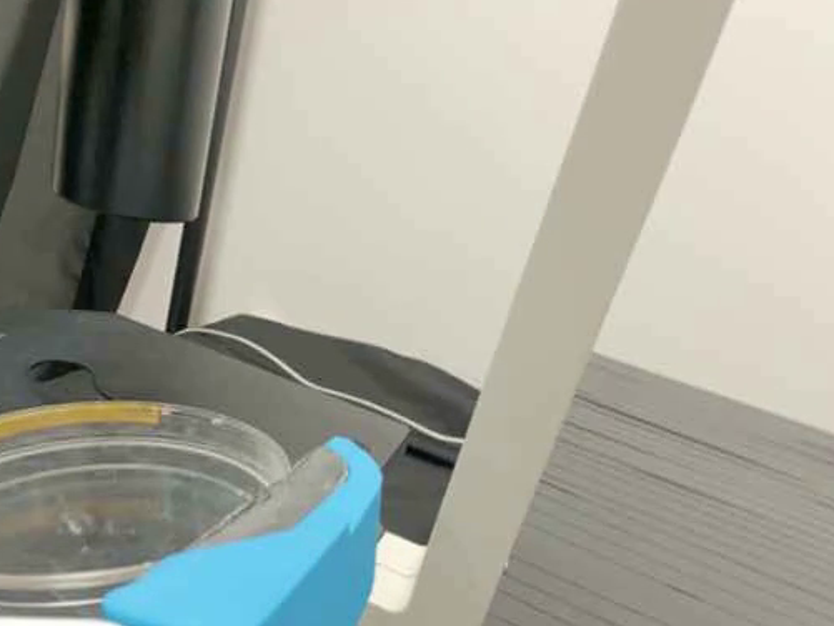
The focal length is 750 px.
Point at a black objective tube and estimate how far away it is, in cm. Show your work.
Position in the image: (142, 57)
Endpoints: (60, 95), (213, 107)
Size in the image = sqrt((213 - 60)^2 + (107 - 95)^2) = 153 px
True size: about 4.2 cm
Depth = focal length * true size / size in the image = 750 * 4.2 / 153 = 20.6 cm
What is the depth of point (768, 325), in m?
0.745
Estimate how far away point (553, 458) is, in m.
0.409
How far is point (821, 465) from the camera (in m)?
0.509
